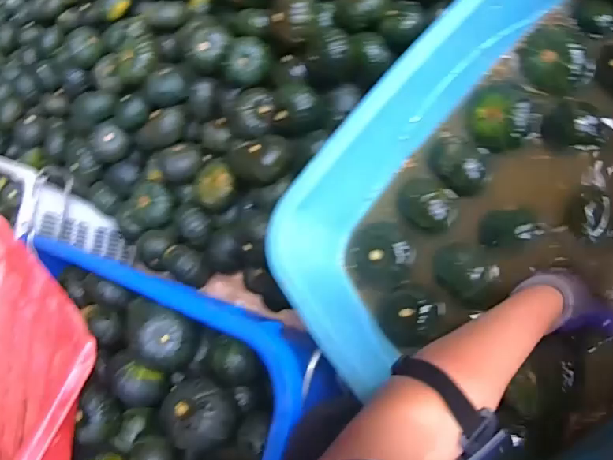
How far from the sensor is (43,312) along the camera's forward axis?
1.833ft

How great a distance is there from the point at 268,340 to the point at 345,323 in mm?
94

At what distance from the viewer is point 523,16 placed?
516 millimetres

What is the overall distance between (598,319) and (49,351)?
0.625m

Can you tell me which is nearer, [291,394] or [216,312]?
[291,394]

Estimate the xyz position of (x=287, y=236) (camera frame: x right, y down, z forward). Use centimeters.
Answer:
(-2.1, 0.7, 55.9)

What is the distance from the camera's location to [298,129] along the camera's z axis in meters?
0.800

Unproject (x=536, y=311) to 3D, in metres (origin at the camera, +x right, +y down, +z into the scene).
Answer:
(0.203, 0.076, 0.392)

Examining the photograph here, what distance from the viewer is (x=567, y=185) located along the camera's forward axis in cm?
50.8

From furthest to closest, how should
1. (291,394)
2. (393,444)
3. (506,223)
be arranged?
(506,223) → (291,394) → (393,444)

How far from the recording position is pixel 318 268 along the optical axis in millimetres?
587

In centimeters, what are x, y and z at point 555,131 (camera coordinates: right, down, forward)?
(29.9, -11.2, 51.7)

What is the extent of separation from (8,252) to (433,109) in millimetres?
654

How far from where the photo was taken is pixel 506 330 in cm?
37.7

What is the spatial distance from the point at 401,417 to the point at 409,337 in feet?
0.878

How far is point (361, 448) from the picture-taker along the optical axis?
28.8cm

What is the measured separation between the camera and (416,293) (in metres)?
0.575

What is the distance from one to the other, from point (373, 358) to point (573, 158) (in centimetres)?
32.7

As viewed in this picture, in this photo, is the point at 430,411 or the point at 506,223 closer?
the point at 430,411

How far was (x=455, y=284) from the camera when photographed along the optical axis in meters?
0.540

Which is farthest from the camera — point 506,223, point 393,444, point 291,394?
point 506,223

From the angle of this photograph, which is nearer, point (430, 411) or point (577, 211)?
point (430, 411)

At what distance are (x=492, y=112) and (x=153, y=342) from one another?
0.497 meters
